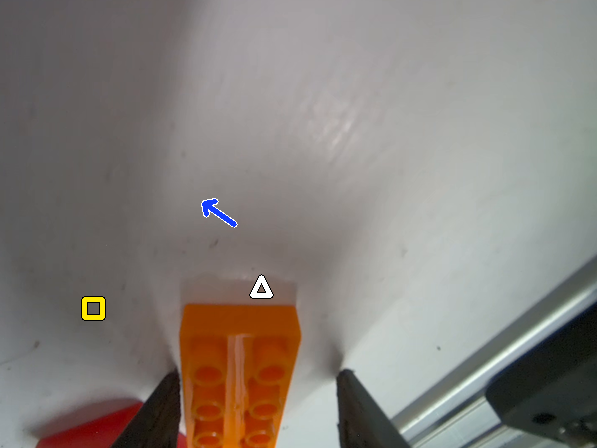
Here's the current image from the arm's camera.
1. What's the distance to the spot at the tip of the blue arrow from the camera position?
about 6.1 cm
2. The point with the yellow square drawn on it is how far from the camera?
about 6.9 cm
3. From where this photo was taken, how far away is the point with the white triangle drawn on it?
about 7.6 cm
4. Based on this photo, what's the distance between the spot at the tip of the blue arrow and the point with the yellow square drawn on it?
about 4.3 cm
